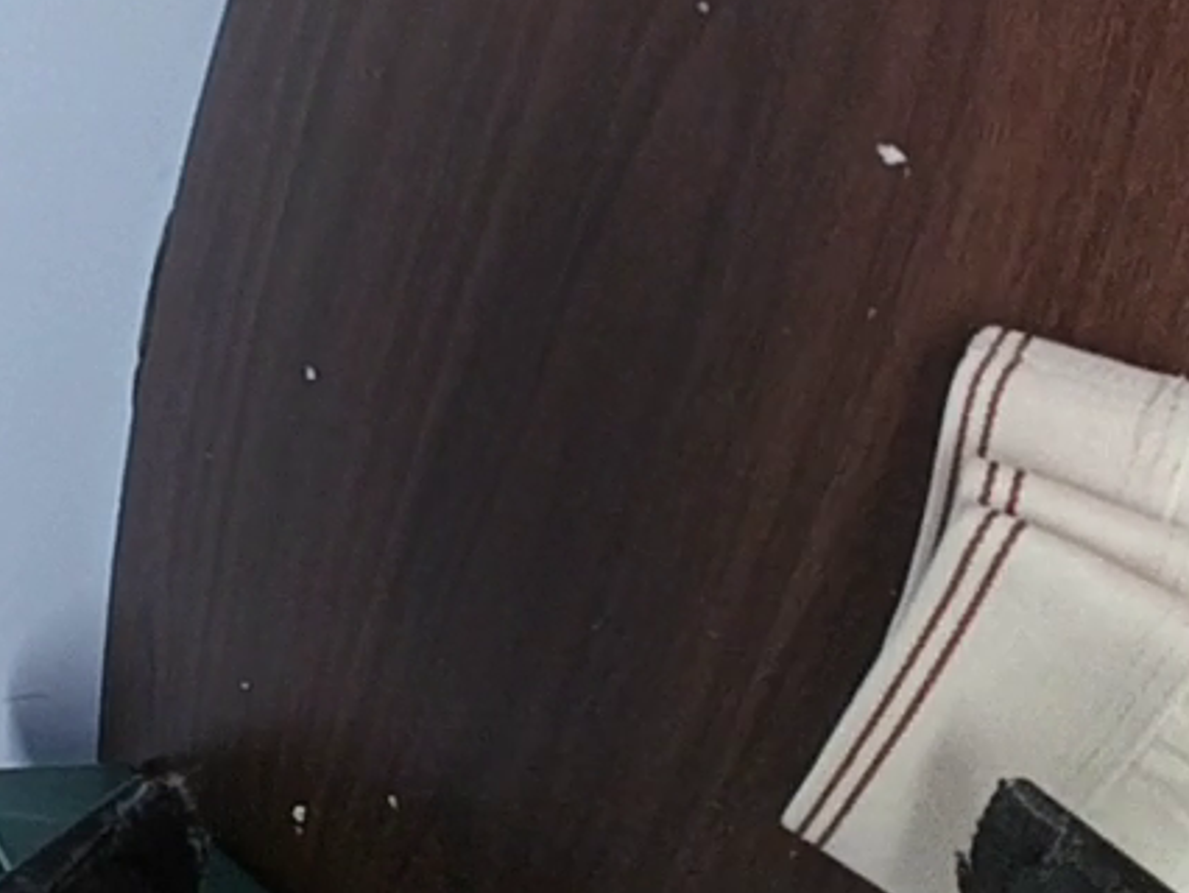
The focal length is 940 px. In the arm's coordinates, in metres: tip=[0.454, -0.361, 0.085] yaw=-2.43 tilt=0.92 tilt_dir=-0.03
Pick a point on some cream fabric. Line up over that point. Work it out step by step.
Cream fabric: at (1168, 615)
Where the gripper would land: (784, 767)
Offset right in the picture ≈ 0.053 m
Offset up in the picture ≈ 0.024 m
Picture right, in the arm's axes = (cos(yaw), sin(yaw)) = (cos(-2.43), sin(-2.43)) = (-0.757, -0.653)
Picture up, in the arm's axes = (-sin(yaw), cos(yaw)) = (0.653, -0.757)
Move = offset right × picture right + offset up × picture up = 0.053 × (-0.757, -0.653) + 0.024 × (0.653, -0.757) = (-0.024, -0.053) m
Target = tip + move = (0.454, -0.361) + (-0.024, -0.053) = (0.430, -0.414) m
Length of the move = √((-0.024)² + (-0.053)²) = 0.058 m
Lined up before moving (within 0.02 m)? 0.058 ≥ 0.02, so no
